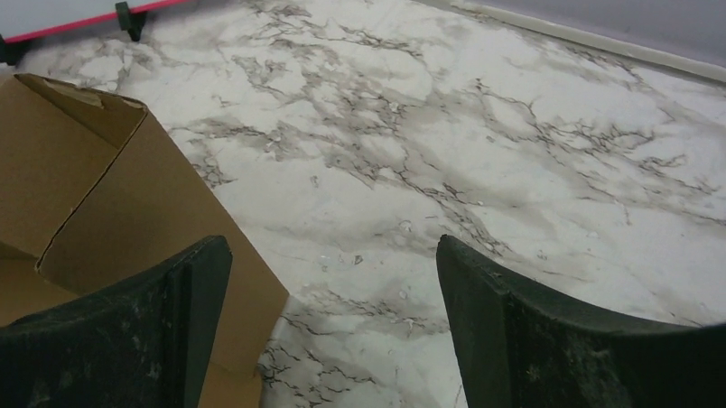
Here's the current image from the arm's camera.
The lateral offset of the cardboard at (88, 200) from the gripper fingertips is 71 millimeters left.
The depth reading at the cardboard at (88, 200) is 116 millimeters.
